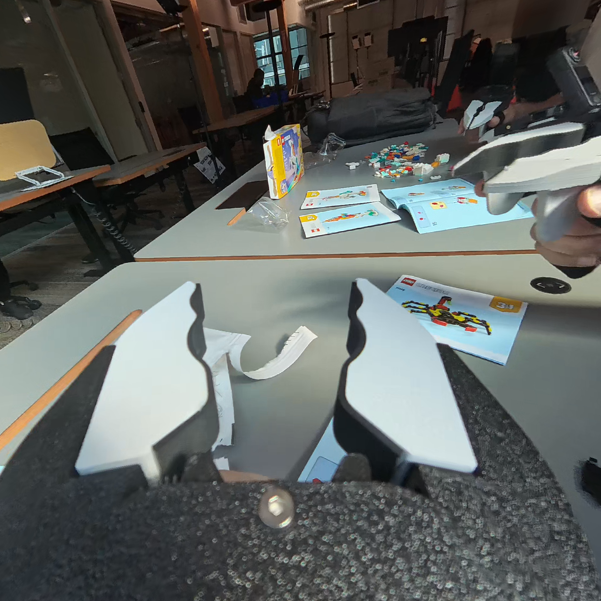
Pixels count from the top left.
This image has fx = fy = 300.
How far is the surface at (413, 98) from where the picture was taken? The depth of the surface at (413, 98) is 112.4 centimetres.
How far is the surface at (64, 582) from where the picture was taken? The depth of the surface at (64, 582) is 3.9 centimetres.
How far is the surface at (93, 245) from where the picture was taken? The depth of the surface at (93, 245) is 210.3 centimetres.
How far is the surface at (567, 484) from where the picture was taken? The depth of the surface at (567, 484) is 19.8 centimetres.
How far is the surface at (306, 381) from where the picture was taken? The depth of the surface at (306, 381) is 28.8 centimetres.
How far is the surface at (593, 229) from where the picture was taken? The depth of the surface at (593, 229) is 23.5 centimetres.
